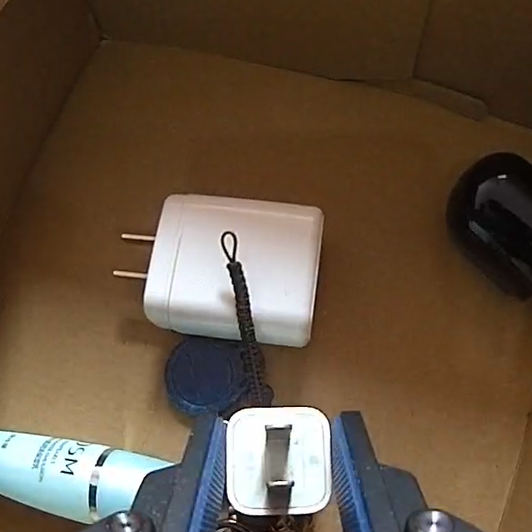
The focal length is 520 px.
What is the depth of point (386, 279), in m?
0.173
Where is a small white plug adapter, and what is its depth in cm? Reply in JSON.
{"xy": [188, 287], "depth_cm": 14.8}
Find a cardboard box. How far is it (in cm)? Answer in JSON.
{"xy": [327, 12], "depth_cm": 16.2}
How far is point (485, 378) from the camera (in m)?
0.164
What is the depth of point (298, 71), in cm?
19.5
